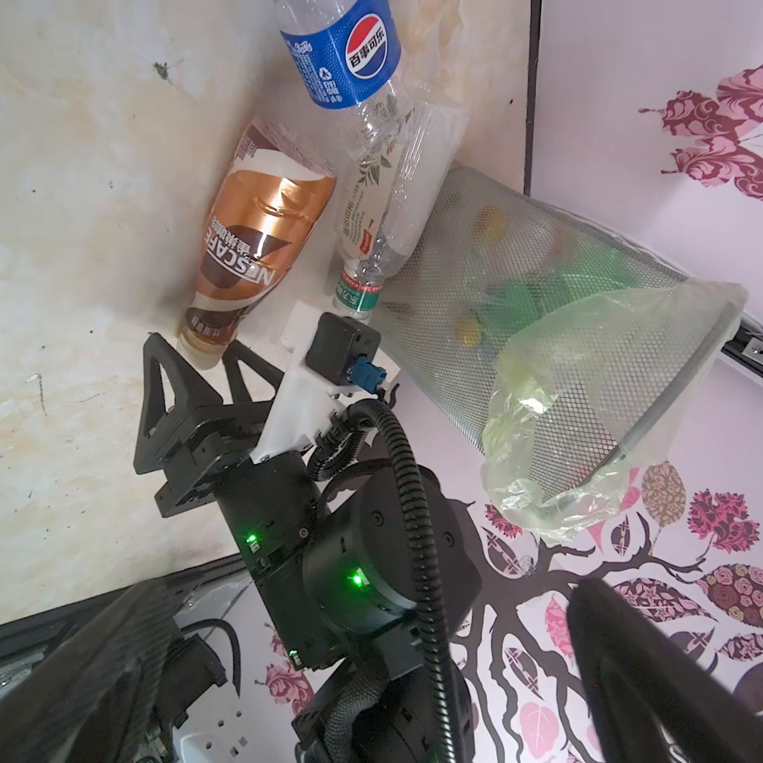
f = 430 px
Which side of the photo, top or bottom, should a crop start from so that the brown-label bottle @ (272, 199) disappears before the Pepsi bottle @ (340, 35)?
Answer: bottom
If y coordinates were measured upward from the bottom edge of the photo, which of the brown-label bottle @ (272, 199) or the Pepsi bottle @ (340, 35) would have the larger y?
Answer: the Pepsi bottle
